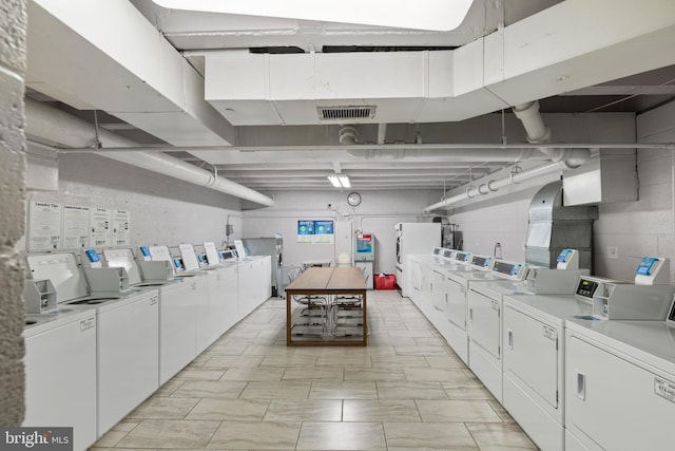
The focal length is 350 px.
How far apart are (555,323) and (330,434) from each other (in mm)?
1785

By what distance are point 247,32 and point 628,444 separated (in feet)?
9.74

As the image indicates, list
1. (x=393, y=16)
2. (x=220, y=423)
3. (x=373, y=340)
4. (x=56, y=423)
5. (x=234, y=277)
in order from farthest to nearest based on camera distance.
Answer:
(x=234, y=277)
(x=373, y=340)
(x=220, y=423)
(x=56, y=423)
(x=393, y=16)

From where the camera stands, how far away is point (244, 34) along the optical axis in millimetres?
2133

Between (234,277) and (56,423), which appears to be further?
(234,277)

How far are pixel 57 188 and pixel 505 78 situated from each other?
141 inches

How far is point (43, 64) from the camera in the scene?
175cm

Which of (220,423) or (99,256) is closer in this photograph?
(220,423)

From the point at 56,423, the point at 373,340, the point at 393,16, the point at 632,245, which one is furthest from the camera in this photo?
the point at 373,340

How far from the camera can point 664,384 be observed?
58.2 inches

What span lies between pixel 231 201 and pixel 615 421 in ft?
26.1

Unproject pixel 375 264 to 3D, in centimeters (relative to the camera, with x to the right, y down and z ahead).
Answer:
(105, 106, 945)

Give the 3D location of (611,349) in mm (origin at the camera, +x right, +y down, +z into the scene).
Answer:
(1403, 633, 1775)

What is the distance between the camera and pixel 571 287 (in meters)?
2.97

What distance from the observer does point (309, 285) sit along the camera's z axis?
4.98 meters

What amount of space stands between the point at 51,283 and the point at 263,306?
489 centimetres

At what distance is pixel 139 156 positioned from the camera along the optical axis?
11.5ft

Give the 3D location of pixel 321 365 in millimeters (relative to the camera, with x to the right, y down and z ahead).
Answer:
(-187, 1608, 3971)

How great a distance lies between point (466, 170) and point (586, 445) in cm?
509

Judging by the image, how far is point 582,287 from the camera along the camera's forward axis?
2855mm

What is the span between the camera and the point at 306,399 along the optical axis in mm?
3160

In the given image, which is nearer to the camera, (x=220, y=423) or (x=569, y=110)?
(x=220, y=423)

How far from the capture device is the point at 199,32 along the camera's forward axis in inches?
83.7
